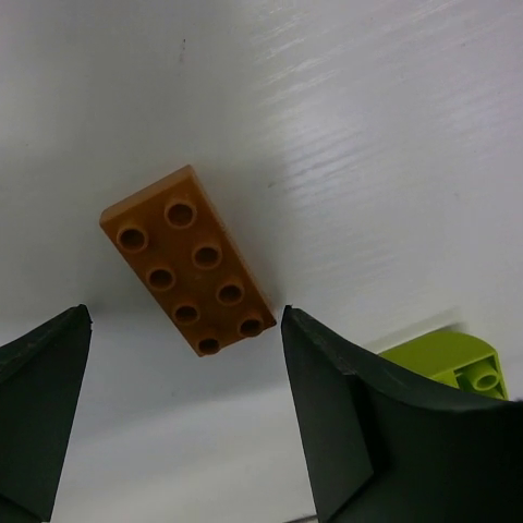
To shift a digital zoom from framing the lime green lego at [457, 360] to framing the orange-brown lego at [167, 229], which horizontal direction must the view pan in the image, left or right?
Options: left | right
left
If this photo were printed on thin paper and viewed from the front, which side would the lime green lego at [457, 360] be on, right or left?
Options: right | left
right
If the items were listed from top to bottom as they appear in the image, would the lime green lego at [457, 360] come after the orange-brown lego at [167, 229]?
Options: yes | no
yes
